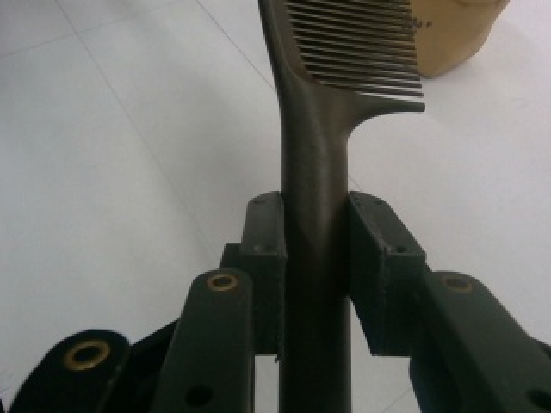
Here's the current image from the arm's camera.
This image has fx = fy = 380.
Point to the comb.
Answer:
column 341, row 104
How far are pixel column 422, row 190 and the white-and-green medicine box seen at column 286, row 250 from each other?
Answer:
This image doesn't seem to have a white-and-green medicine box in it.
